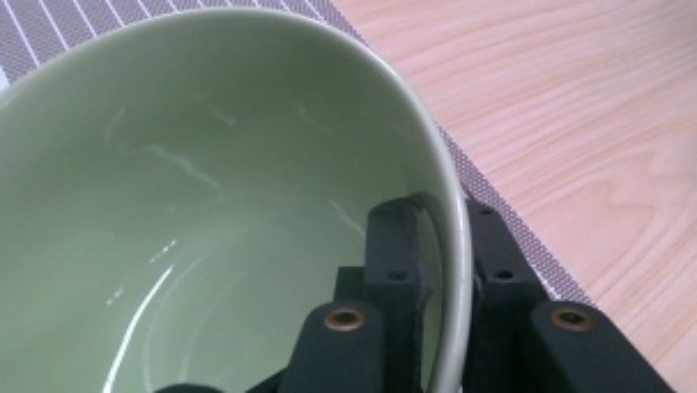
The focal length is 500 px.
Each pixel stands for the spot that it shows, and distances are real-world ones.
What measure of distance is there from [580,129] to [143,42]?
210mm

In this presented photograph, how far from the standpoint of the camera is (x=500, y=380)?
2.93 inches

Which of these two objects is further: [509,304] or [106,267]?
[106,267]

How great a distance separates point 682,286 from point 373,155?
0.164m

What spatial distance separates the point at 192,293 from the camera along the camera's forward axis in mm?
166

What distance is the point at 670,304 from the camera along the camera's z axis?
0.198m

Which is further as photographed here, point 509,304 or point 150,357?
point 150,357

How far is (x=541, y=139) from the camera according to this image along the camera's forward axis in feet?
0.787

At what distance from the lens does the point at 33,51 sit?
0.216 m

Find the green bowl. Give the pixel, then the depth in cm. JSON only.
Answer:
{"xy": [148, 267], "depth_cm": 16.4}

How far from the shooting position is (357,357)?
2.42 inches

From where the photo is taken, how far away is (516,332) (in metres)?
0.072

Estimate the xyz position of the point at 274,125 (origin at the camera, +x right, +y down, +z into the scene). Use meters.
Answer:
(-0.022, -0.021, 0.153)

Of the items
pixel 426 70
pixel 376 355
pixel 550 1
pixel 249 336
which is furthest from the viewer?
pixel 550 1

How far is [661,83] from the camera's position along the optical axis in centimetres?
28.4

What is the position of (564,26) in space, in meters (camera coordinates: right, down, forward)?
(0.133, -0.104, 0.298)

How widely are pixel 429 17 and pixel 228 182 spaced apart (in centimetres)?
16.8

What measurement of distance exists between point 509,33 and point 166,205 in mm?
216
